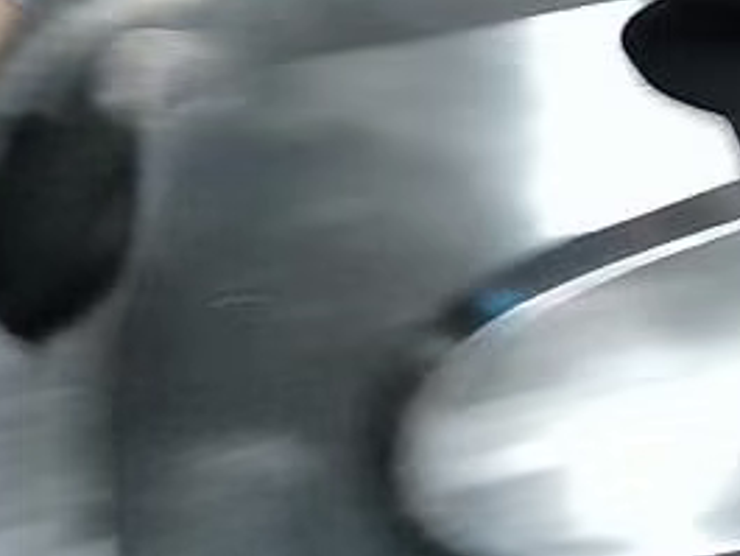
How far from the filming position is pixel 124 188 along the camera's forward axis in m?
0.107

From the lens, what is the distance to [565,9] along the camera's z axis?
11.7 centimetres

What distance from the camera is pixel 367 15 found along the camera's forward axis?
0.335ft

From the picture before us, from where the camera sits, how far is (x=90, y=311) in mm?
109

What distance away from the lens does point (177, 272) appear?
4.74 inches

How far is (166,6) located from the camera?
0.284 ft

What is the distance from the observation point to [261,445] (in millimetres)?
135

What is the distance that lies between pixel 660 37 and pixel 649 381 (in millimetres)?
106

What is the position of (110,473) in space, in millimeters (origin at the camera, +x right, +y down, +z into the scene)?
(-37, 27, 122)

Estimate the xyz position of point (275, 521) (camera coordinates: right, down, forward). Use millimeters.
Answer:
(-15, 38, 138)

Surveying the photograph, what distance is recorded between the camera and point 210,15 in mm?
91

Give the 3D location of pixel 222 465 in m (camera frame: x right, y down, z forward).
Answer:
(-0.023, 0.028, 0.132)

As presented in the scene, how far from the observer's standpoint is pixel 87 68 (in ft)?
0.291
